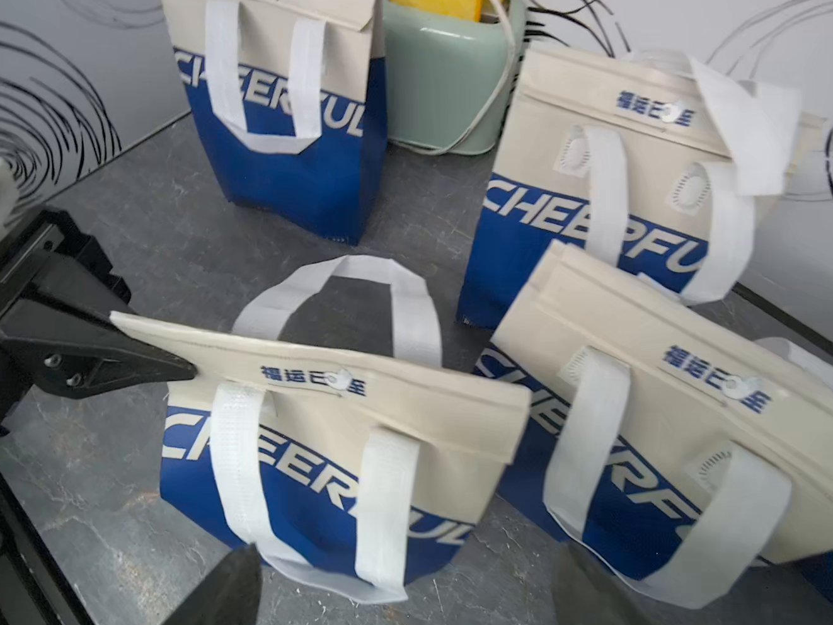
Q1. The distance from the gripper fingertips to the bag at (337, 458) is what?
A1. roughly 118mm

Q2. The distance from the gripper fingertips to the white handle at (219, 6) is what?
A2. roughly 424mm

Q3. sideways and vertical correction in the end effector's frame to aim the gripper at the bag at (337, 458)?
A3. left: 36mm and down: 60mm

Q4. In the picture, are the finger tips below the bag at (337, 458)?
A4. yes

